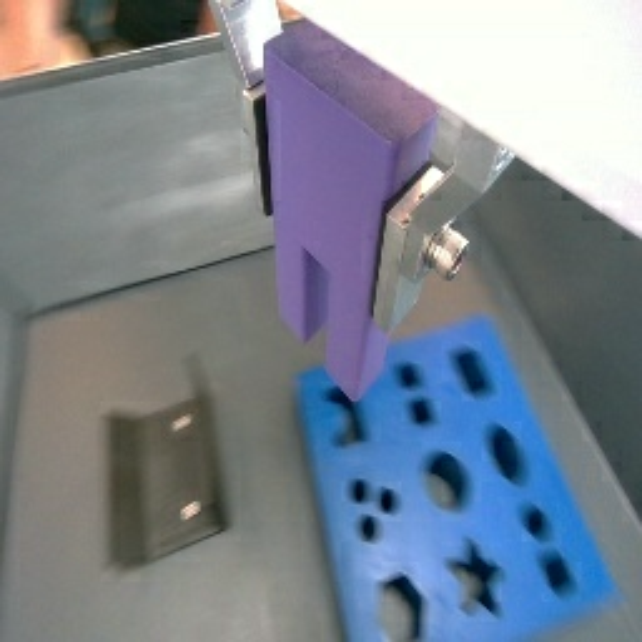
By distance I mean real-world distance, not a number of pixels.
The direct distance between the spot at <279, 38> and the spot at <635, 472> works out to nineteen inches.
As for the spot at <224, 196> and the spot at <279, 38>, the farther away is the spot at <224, 196>.
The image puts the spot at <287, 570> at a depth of fifteen inches.
